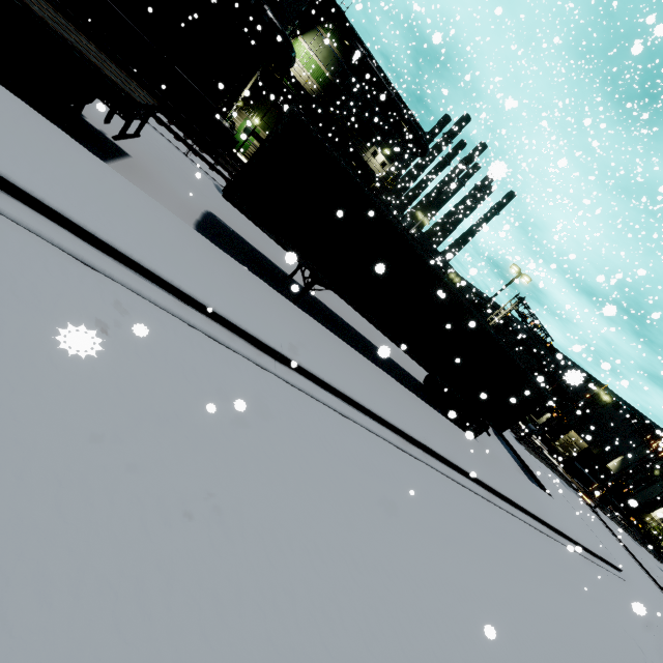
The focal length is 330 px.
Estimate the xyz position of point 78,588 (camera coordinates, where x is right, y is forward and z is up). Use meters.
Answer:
(-1.66, 2.17, -1.69)

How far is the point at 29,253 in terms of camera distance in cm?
388

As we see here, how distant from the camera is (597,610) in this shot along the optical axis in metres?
10.4

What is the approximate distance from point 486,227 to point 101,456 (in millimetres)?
10399

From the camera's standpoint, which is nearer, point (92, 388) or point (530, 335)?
point (92, 388)

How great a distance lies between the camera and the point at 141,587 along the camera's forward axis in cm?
242

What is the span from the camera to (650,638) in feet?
42.1

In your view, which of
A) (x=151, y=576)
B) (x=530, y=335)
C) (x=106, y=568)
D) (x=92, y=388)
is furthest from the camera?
(x=530, y=335)

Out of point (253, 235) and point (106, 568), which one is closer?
point (106, 568)

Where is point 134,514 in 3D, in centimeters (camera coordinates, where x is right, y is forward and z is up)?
(-162, 273, -150)

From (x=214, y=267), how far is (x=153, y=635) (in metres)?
5.81

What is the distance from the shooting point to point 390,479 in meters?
6.46

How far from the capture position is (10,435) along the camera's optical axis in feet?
8.20

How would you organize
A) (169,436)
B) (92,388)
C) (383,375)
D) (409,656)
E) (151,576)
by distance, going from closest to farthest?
1. (151,576)
2. (92,388)
3. (169,436)
4. (409,656)
5. (383,375)

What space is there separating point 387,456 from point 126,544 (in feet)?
18.0

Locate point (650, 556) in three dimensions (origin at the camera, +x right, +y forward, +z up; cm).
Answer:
(4640, 4828, -3282)

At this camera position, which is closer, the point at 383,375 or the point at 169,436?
the point at 169,436

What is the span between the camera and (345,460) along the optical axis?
5746 millimetres

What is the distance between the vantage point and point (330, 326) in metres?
11.9

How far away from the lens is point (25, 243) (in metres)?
3.95

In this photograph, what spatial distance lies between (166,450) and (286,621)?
6.39 feet

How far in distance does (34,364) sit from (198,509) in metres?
2.00

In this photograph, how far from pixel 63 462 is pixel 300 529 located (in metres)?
2.54
